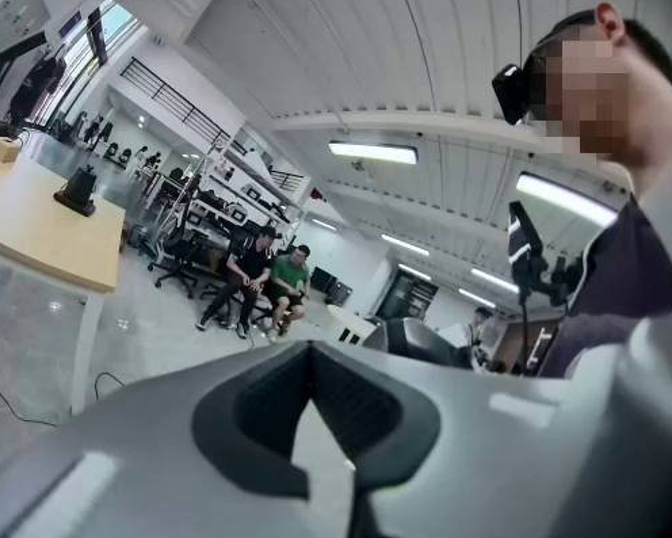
Input: Estimate depth: the spot at [469, 282].
1. 2.4 meters
2. 5.1 meters
Output: 2.
Input: What distance separates the spot at [348, 297] from the spot at [399, 128]?
1. 4.1 meters
2. 1.9 meters
Output: 1.
Input: camera to the spot at [488, 255] longer than camera to the spot at [348, 297]?
1. No
2. Yes
Output: 1.
Input: Let me know the depth of the spot at [399, 128].
1. 1.7 meters
2. 3.0 meters
3. 8.8 meters
4. 5.1 meters
Output: 1.
Input: Estimate the real-world distance between the spot at [469, 282] and the spot at [488, 255].
1. 2.2 meters
2. 1.5 meters
Output: 2.
Input: Measured from the camera, is the spot at [434, 103] farther than the spot at [281, 128]?
1. No
2. Yes
Output: 1.
